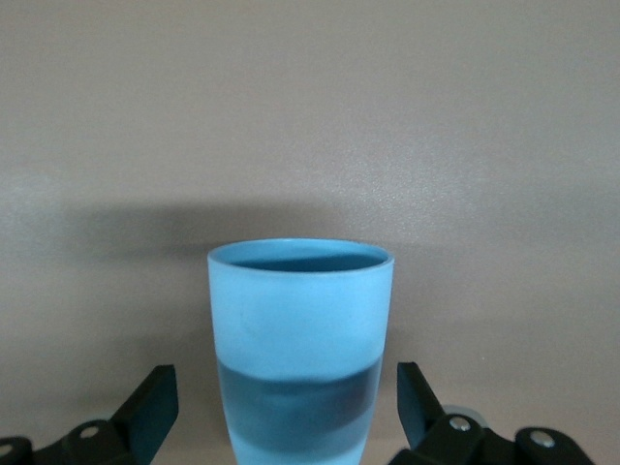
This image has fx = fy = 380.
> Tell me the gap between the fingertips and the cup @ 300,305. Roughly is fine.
It measures 2 inches.
